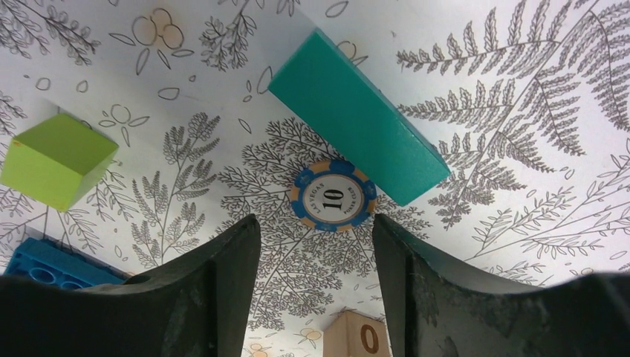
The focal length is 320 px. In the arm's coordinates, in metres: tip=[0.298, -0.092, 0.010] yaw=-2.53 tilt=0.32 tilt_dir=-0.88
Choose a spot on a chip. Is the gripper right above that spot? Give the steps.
Chip: at (333, 191)
Going straight down, the gripper lands at: (316, 213)
Error right in the picture ≈ 0.008 m
Error up in the picture ≈ 0.014 m
Picture right, in the arm's axes = (cos(yaw), sin(yaw)) = (cos(-2.53), sin(-2.53)) = (-0.819, -0.574)
Picture up, in the arm's axes = (-sin(yaw), cos(yaw)) = (0.574, -0.819)
Move = error right × picture right + error up × picture up = 0.008 × (-0.819, -0.574) + 0.014 × (0.574, -0.819) = (0.001, -0.016) m
Goal = tip + move = (0.298, -0.092) + (0.001, -0.016) = (0.299, -0.108) m
Length of the move = √(0.001² + (-0.016)²) = 0.016 m
Lined up (within 0.02 m)? 0.016 < 0.02, so yes
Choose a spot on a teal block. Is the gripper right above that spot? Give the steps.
Teal block: at (320, 85)
Going straight down, the gripper lands at: (316, 213)
Error right in the picture ≈ 0.002 m
Error up in the picture ≈ 0.064 m
Picture right, in the arm's axes = (cos(yaw), sin(yaw)) = (cos(-2.53), sin(-2.53)) = (-0.819, -0.574)
Picture up, in the arm's axes = (-sin(yaw), cos(yaw)) = (0.574, -0.819)
Move = error right × picture right + error up × picture up = 0.002 × (-0.819, -0.574) + 0.064 × (0.574, -0.819) = (0.035, -0.054) m
Goal = tip + move = (0.298, -0.092) + (0.035, -0.054) = (0.333, -0.146) m
Length of the move = √(0.035² + (-0.054)²) = 0.064 m
Lined up (within 0.02 m)? 0.064 ≥ 0.02, so no
